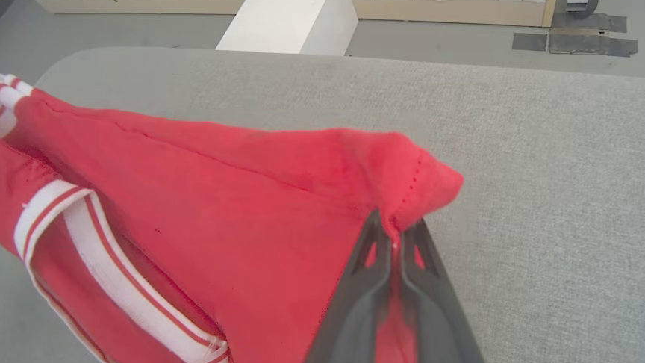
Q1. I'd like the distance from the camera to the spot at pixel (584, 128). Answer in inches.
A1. 11.3 in

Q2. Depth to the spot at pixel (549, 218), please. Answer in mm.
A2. 259 mm

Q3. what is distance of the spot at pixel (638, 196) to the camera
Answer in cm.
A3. 24.4 cm

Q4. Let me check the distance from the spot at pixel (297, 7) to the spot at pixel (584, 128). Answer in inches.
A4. 28.3 in

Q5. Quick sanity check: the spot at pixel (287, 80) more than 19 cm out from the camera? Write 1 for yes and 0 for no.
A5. 1

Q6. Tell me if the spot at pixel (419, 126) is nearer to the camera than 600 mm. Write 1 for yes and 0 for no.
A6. 1

